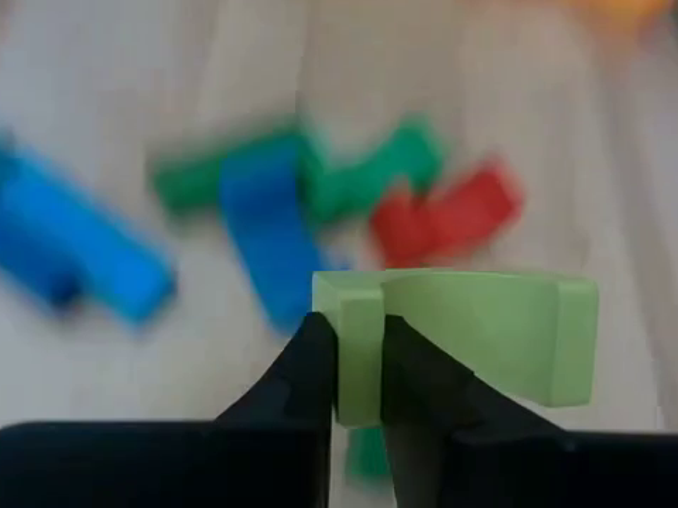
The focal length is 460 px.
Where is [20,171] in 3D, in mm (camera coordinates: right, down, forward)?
(-120, -31, 161)

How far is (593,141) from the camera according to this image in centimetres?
28.5

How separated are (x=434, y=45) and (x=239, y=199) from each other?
0.172 m

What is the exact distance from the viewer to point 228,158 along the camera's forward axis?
190 mm

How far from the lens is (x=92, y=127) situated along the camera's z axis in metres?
0.192

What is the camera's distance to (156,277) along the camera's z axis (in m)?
0.162

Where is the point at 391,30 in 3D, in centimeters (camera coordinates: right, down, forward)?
(3.0, -13.1, 27.1)

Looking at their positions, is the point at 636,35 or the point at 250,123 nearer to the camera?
the point at 250,123

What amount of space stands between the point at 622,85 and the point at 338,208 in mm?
238

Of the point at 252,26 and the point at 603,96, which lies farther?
the point at 603,96

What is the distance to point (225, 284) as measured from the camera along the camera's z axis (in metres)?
0.184

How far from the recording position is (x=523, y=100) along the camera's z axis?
280 millimetres

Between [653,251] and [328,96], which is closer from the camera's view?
[328,96]

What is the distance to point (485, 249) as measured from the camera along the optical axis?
0.230 metres

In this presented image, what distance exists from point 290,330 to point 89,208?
9.1cm

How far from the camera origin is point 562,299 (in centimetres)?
11.2

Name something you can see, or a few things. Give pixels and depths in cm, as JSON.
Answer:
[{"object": "light green block", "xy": [473, 336], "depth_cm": 11.5}]
